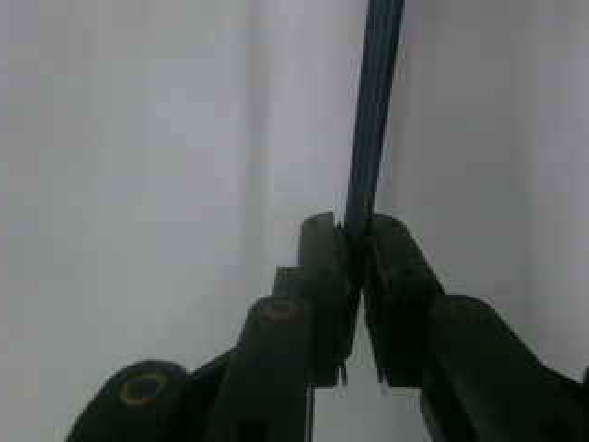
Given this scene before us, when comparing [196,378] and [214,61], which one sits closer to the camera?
[196,378]

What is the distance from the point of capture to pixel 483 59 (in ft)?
0.48

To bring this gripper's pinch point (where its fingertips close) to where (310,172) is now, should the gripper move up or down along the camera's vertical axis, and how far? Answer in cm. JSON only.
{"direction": "up", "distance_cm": 2.5}

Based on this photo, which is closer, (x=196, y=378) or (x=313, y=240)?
(x=196, y=378)

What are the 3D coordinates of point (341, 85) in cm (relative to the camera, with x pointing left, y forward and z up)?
(-1.7, 14.6, 5.0)

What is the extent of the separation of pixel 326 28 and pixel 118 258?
112 mm

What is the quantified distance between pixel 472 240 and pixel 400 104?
5.5 centimetres

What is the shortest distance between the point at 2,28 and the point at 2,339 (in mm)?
112

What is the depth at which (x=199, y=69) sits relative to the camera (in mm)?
148

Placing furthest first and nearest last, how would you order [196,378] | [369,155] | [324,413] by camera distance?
[324,413] > [369,155] > [196,378]

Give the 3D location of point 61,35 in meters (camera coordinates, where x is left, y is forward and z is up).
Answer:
(0.086, 0.150, 0.068)

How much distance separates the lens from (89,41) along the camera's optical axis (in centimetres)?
15.0

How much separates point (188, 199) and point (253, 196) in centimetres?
2.3

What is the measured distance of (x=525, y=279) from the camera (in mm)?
136

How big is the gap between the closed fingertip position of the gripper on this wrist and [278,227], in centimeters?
3.4

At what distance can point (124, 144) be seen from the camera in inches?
5.70

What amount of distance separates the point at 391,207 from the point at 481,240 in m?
0.03

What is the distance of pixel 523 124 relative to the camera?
0.467ft

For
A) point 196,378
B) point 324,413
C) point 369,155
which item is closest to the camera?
point 196,378

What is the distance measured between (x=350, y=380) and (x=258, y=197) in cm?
6.9

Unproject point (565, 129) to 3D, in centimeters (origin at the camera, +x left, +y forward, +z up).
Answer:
(-10.0, 14.2, 3.3)

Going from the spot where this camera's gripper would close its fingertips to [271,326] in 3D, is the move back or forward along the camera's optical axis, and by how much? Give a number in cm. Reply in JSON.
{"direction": "back", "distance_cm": 4.6}

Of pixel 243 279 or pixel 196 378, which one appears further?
pixel 243 279

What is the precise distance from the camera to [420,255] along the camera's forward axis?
8.5cm

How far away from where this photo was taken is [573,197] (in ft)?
0.45

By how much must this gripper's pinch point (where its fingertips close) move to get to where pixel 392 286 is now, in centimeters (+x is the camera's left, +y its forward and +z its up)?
(-0.4, -3.7, -0.5)

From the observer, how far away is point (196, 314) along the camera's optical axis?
0.14m
